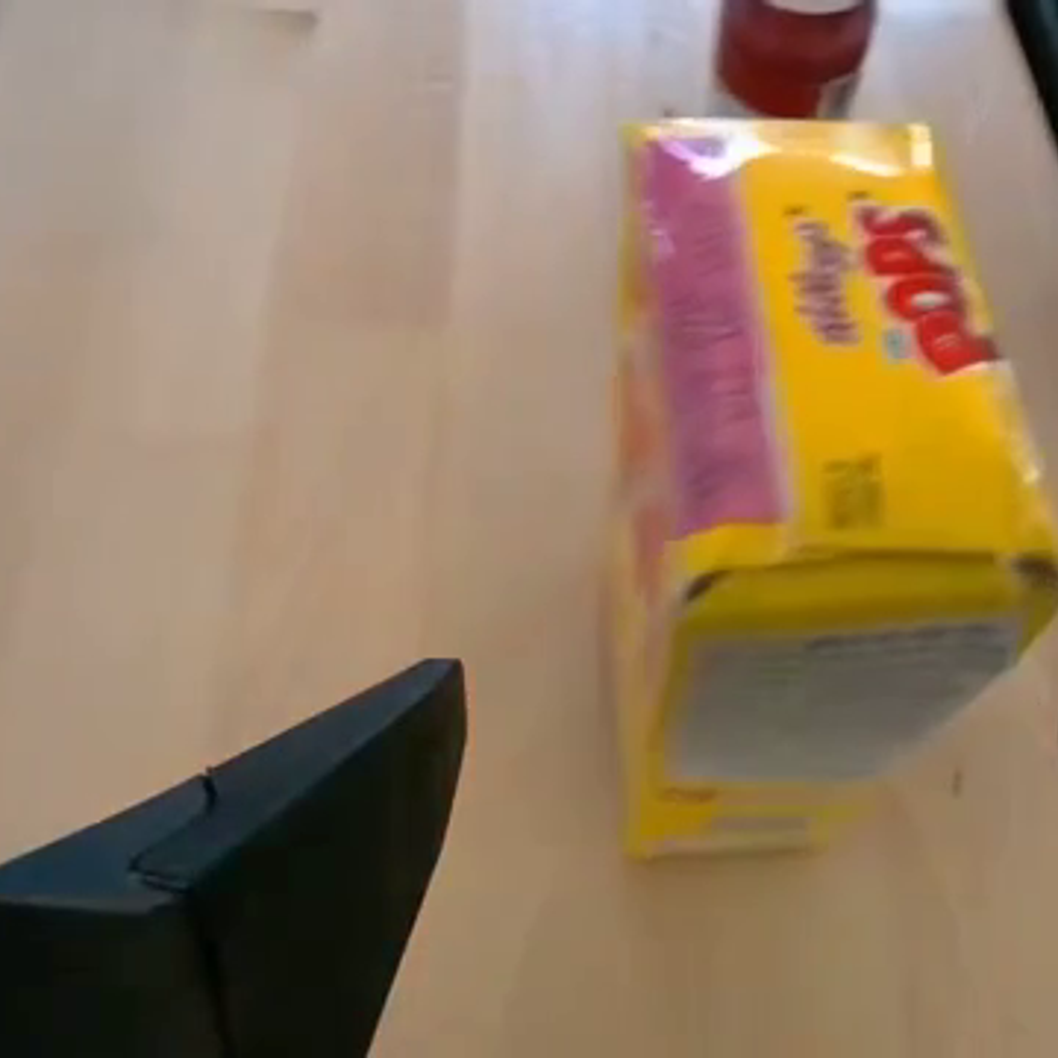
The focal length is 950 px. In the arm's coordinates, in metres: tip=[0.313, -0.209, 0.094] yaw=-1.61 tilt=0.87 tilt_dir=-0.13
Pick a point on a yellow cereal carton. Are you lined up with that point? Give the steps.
Yellow cereal carton: pixel (844, 571)
Going straight down, the gripper lands at: (761, 704)
Error right in the image ≈ 0.004 m
Error up in the image ≈ 0.004 m
Image right, in the arm's axes = (cos(yaw), sin(yaw)) = (cos(-1.61), sin(-1.61)) = (-0.039, -0.999)
Image up, in the arm's axes = (-sin(yaw), cos(yaw)) = (0.999, -0.039)
Move = error right * image right + error up * image up = 0.004 * (-0.039, -0.999) + 0.004 * (0.999, -0.039) = (0.004, -0.004) m
Target = tip + move = (0.313, -0.209) + (0.004, -0.004) = (0.317, -0.213) m
Length of the move = sqrt(0.004^2 + (-0.004)^2) = 0.006 m
Lined up (within 0.02 m)? 0.006 < 0.02, so yes
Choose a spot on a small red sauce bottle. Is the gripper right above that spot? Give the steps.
Small red sauce bottle: pixel (803, 60)
Going straight down, the gripper lands at: (761, 704)
Error right in the image ≈ 0.020 m
Error up in the image ≈ 0.152 m
Image right, in the arm's axes = (cos(yaw), sin(yaw)) = (cos(-1.61), sin(-1.61)) = (-0.039, -0.999)
Image up, in the arm's axes = (-sin(yaw), cos(yaw)) = (0.999, -0.039)
Move = error right * image right + error up * image up = 0.020 * (-0.039, -0.999) + 0.152 * (0.999, -0.039) = (0.151, -0.026) m
Target = tip + move = (0.313, -0.209) + (0.151, -0.026) = (0.464, -0.235) m
Length of the move = sqrt(0.151^2 + (-0.026)^2) = 0.153 m
Lined up (within 0.02 m)? 0.153 >= 0.02, so no
